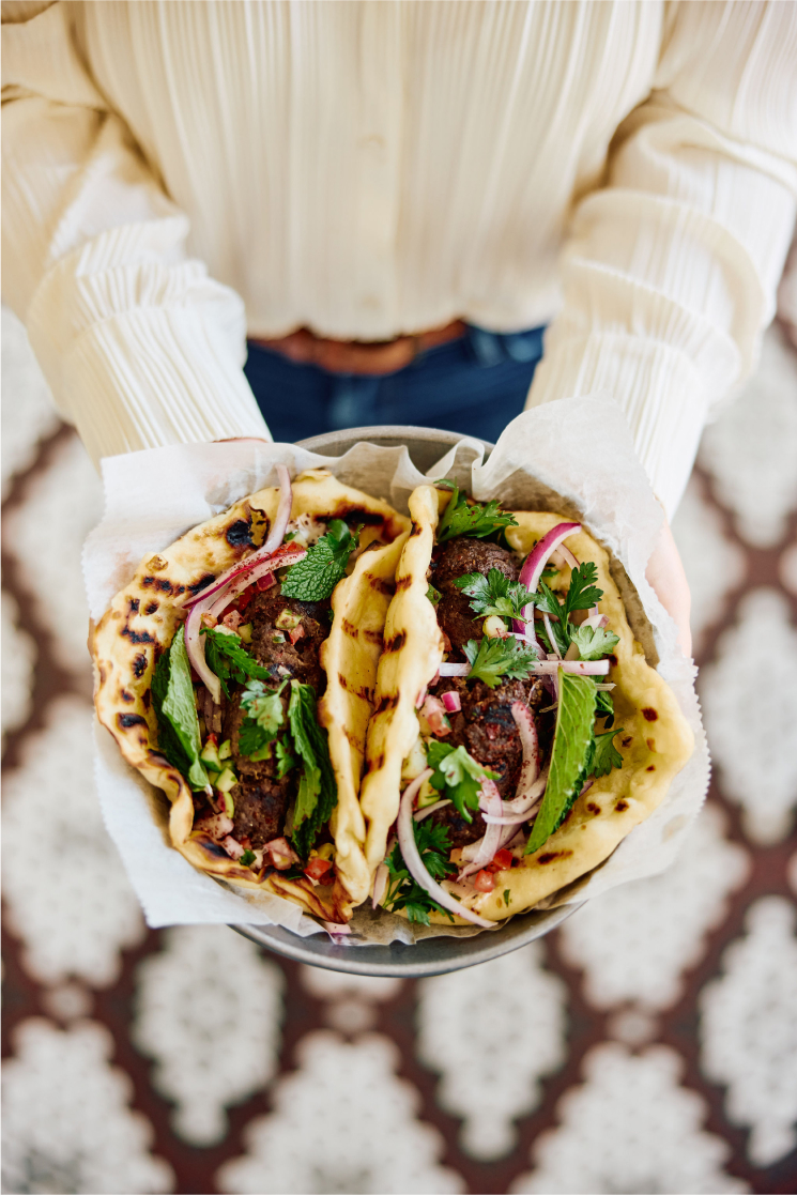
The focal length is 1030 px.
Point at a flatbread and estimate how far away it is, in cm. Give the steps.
Pixel: (345, 663)
Edge pixels: (233, 882), (269, 488)
Size in pixels = √((269 - 233)² + (882 - 488)²) = 396 px
Physical size ≈ 16.3 cm
Depth = focal length × physical size / size in pixels = 1030 × 16.3 / 396 = 42.4 cm
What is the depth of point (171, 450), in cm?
43.2
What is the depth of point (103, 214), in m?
0.469
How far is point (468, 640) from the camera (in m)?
0.432
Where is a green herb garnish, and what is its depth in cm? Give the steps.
Pixel: (566, 754)
Edge pixels: (538, 849), (583, 677)
Size in pixels = √((583 - 538)² + (849 - 677)²) = 178 px
Physical size ≈ 7.1 cm
Depth = focal length × physical size / size in pixels = 1030 × 7.1 / 178 = 41.1 cm
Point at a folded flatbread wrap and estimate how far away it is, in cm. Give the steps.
Pixel: (258, 685)
Edge pixels: (251, 886), (269, 488)
Size in pixels = √((269 - 251)² + (886 - 488)²) = 398 px
Physical size ≈ 16.2 cm
Depth = focal length × physical size / size in pixels = 1030 × 16.2 / 398 = 41.9 cm
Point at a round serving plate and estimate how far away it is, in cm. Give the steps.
Pixel: (429, 947)
Edge pixels: (391, 426), (410, 976)
Size in pixels = √((410 - 391)² + (976 - 426)²) = 550 px
Physical size ≈ 21.7 cm
Depth = focal length × physical size / size in pixels = 1030 × 21.7 / 550 = 40.6 cm
